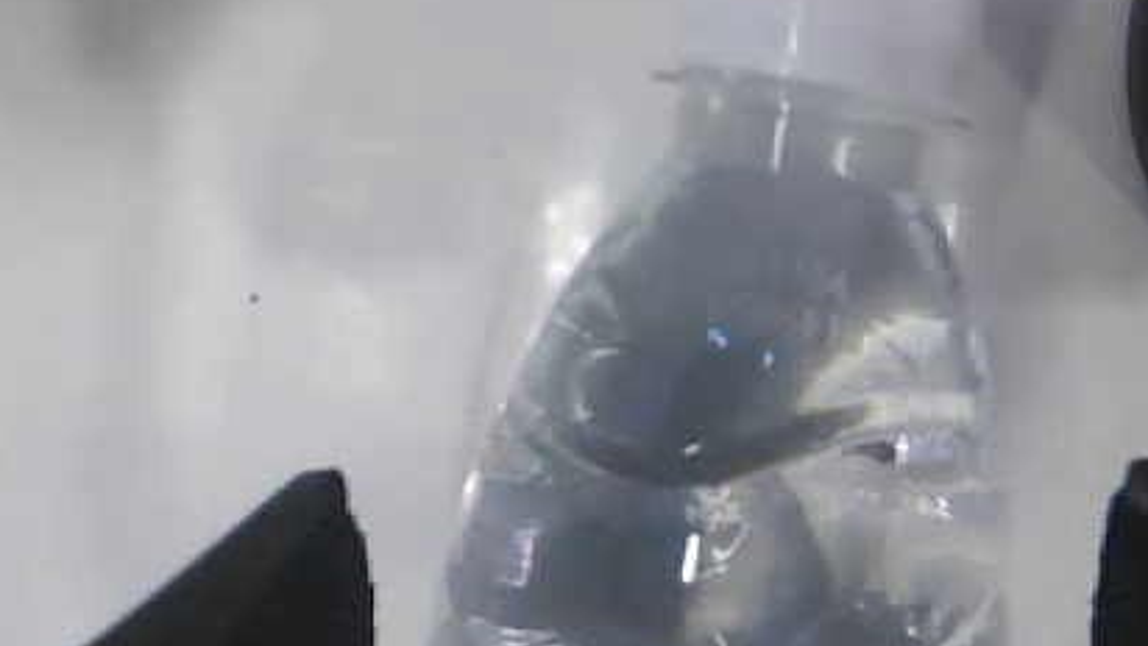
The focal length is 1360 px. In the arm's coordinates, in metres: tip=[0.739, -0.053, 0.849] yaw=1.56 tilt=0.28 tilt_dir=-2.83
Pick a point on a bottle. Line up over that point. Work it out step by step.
Bottle: pixel (742, 574)
Spot straight below the gripper: (724, 498)
Gap right in the picture ~ 0.002 m
Gap up in the picture ~ -0.007 m
Picture right, in the arm's axes = (cos(yaw), sin(yaw)) = (cos(1.56), sin(1.56)) = (0.011, 1.000)
Picture up, in the arm's axes = (-sin(yaw), cos(yaw)) = (-1.000, 0.011)
Move = gap right * picture right + gap up * picture up = 0.002 * (0.011, 1.000) + (-0.007) * (-1.000, 0.011) = (0.007, 0.002) m
New position = tip + move = (0.739, -0.053) + (0.007, 0.002) = (0.746, -0.051) m
Length of the move = sqrt(0.007**2 + 0.002**2) = 0.007 m
Already lined up (within 0.02 m)? 0.007 < 0.02, so yes
